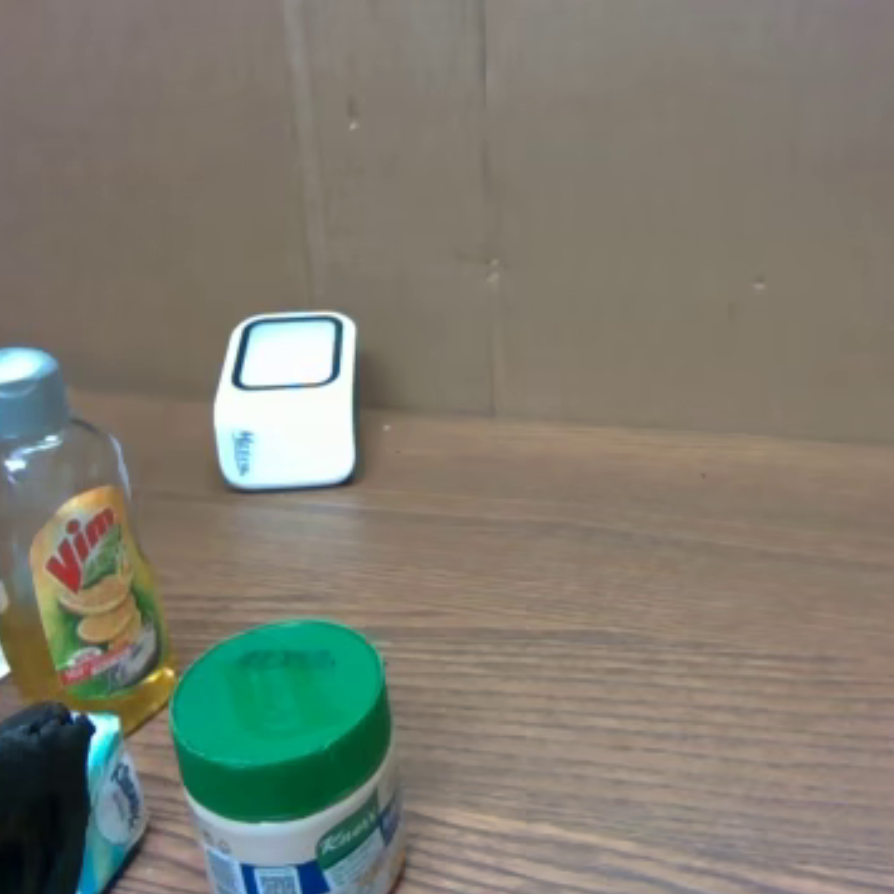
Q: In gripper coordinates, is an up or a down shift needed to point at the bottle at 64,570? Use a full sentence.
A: In the gripper's own frame, the vertical direction toward the bottle at 64,570 is down.
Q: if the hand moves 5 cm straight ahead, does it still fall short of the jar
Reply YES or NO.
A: YES.
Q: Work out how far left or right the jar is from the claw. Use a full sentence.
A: Compared with the fingertips, the jar sits off to the side by 7.2 cm to the left.
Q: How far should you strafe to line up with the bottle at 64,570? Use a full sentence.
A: In the left-right direction, the bottle at 64,570 is displaced from the claw by 17.4 cm to the left.
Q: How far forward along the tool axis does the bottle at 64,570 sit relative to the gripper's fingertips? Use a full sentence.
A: In the pointing direction, the distance still to close between the jaws and the bottle at 64,570 is 18.8 cm.
